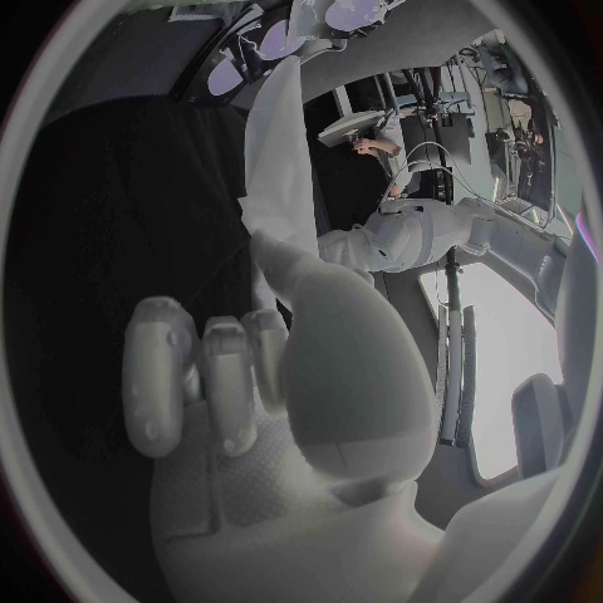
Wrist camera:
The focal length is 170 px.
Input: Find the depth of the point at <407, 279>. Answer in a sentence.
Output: Looking through the camera, the point at <407, 279> is about 194.2 cm away.
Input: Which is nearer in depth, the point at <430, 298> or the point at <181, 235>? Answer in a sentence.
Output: The nearer to the camera, of the point at <430, 298> and the point at <181, 235>, is the point at <181, 235>.
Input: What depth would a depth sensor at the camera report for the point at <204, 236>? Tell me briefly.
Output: The depth of the point at <204, 236> is 53.2 cm.
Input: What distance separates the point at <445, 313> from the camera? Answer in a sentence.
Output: The point at <445, 313> has a depth from the camera of 47.3 cm.
